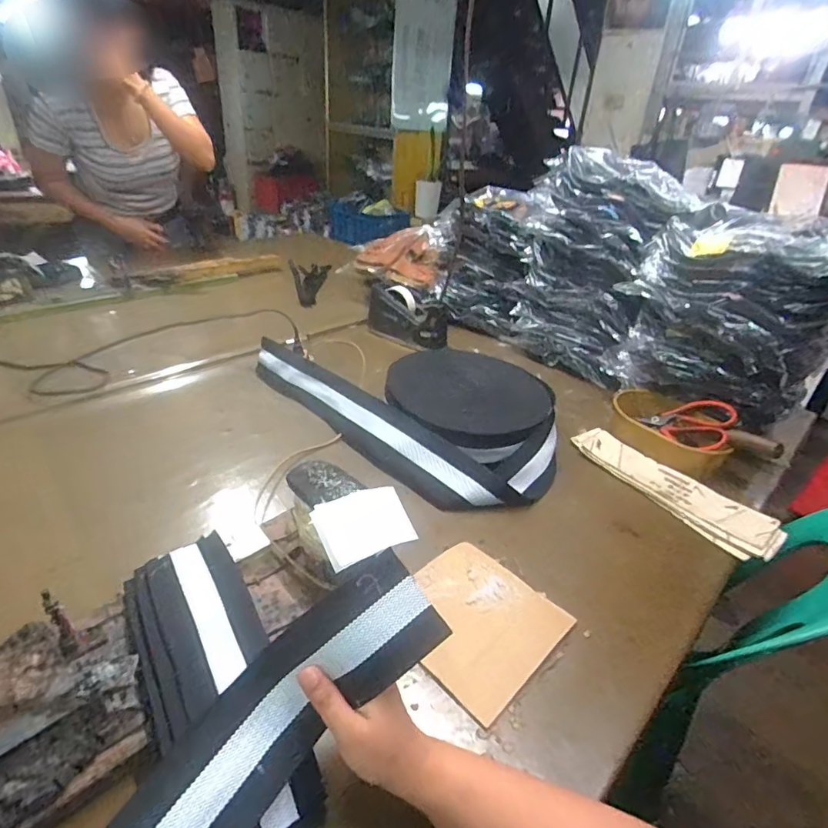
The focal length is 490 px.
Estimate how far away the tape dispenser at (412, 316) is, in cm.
112.5
